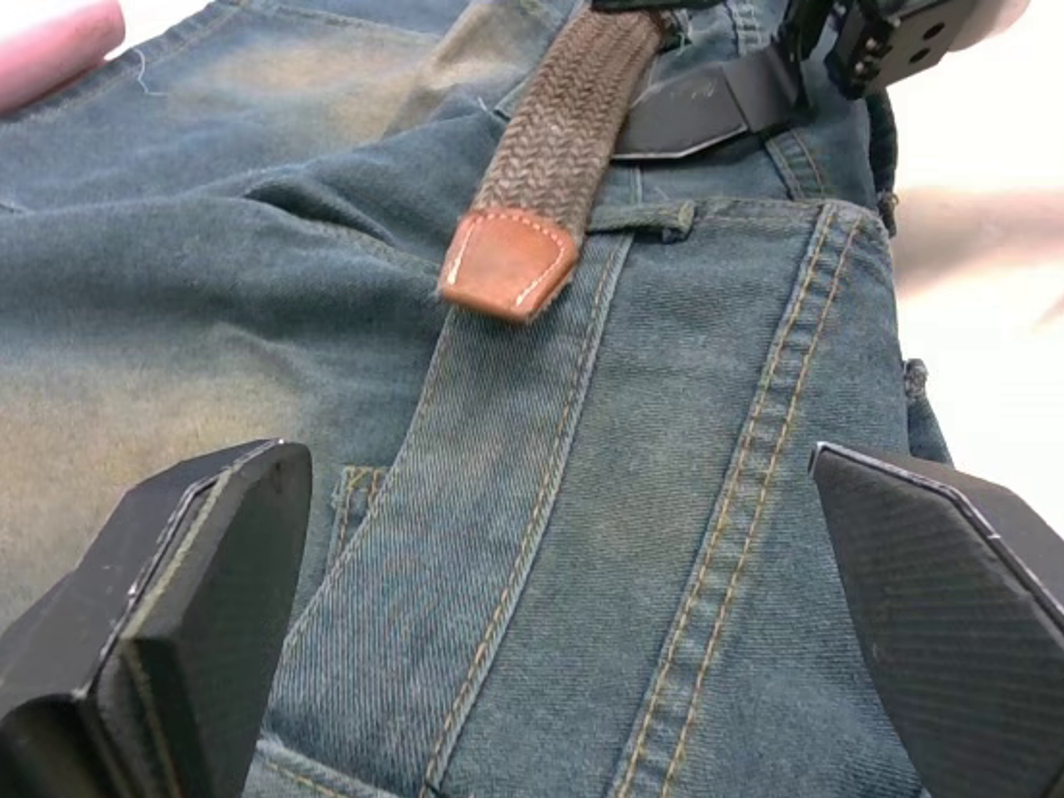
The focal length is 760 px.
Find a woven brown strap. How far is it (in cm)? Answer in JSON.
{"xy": [513, 255], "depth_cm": 21.0}
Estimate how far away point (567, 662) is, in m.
0.164
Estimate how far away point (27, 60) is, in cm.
33.5
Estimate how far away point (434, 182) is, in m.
0.240
